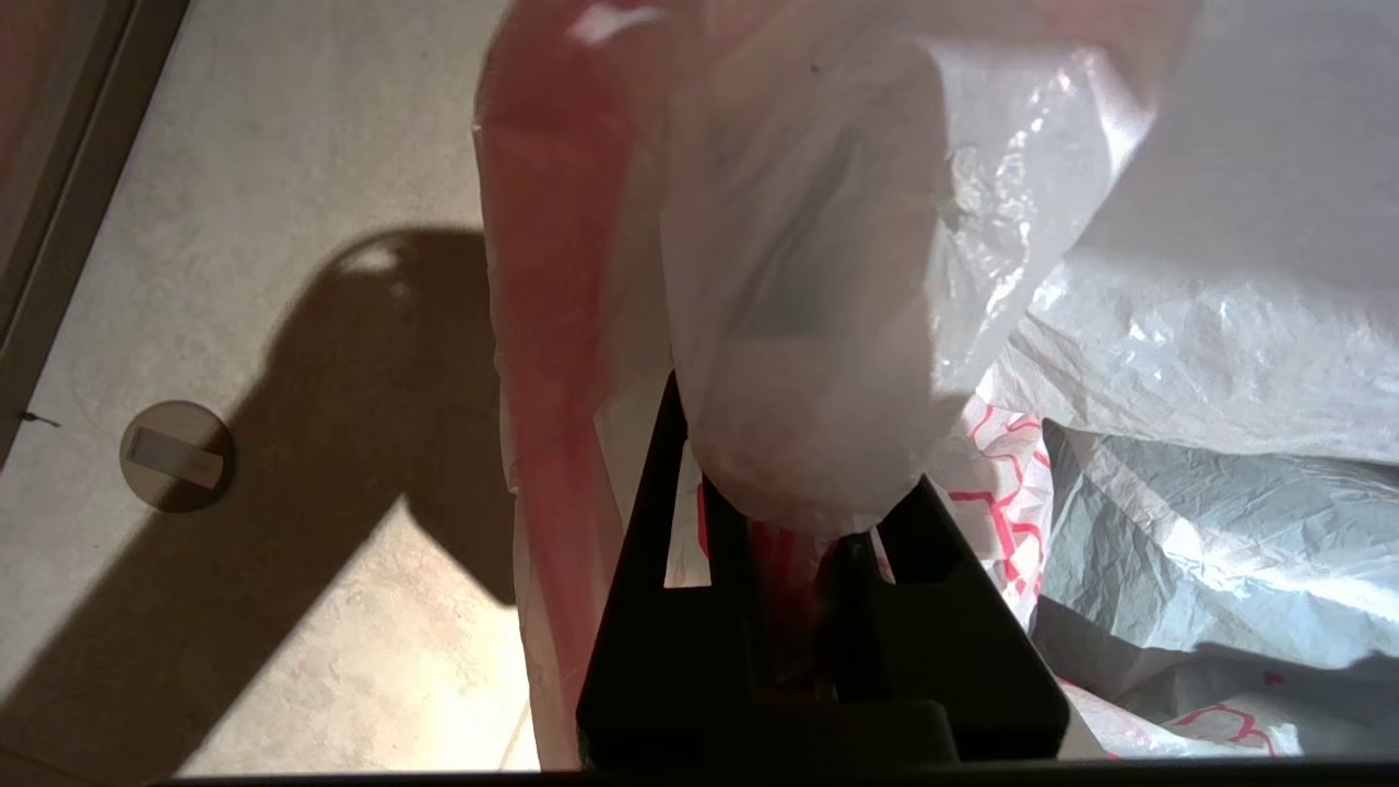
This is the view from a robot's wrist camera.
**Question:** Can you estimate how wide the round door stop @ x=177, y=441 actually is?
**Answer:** ~2.5 in

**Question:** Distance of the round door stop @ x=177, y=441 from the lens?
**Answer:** ~15.4 in

